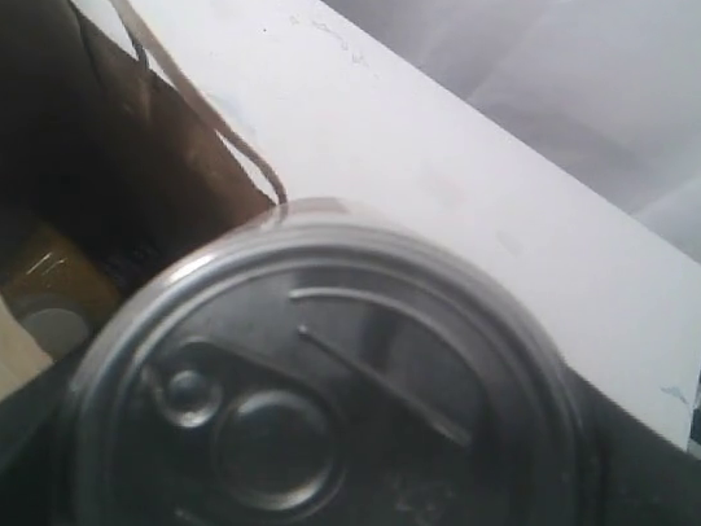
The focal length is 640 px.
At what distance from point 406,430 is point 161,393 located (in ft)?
0.11

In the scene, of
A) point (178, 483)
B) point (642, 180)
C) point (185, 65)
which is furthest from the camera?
point (642, 180)

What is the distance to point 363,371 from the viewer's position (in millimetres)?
88

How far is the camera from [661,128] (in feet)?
2.16

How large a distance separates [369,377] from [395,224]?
0.48m

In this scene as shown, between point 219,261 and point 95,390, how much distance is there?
0.077 ft

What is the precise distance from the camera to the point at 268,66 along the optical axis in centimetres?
58.1

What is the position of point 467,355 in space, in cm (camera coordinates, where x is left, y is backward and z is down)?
(-1.6, -8.8, 1.2)

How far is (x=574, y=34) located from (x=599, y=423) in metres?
0.60

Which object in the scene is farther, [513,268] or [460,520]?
[513,268]

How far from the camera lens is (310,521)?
8.7 centimetres

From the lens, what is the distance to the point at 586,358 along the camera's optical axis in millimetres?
591

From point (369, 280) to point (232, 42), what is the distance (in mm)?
541

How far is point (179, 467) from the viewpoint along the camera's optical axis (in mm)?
85

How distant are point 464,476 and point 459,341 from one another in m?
0.02

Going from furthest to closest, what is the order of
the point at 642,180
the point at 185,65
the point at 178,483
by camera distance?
the point at 642,180 → the point at 185,65 → the point at 178,483

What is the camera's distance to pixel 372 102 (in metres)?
0.61

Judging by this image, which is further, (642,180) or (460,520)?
(642,180)

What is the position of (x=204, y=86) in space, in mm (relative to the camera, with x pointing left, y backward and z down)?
(128, -549, -155)

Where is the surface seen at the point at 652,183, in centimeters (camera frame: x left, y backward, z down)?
(-33.3, -71.9, -8.9)

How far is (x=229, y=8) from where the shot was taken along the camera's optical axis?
58.9cm

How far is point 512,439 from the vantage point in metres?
0.09
